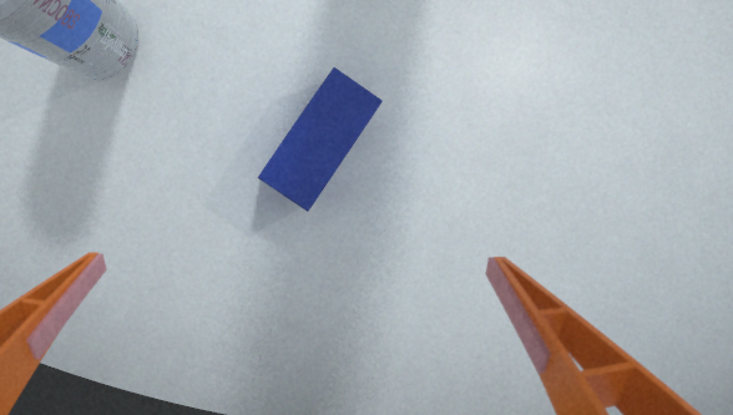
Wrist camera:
distance camera the block at (319, 138)
24.1cm
Guess how far the point at (147, 277) is from the lens.
26.7cm
Using depth, how far is the point at (545, 348) from the block at (319, 138)?
18.1cm
The point at (372, 72) to the point at (409, 170), how far?
6.7cm
Compute the depth of the point at (379, 195) in camera coordinates.
29.0cm
How much distance separates the camera from the point at (372, 72)?
28.3cm
What's the range from the camera to the point at (663, 343)?
35.1cm
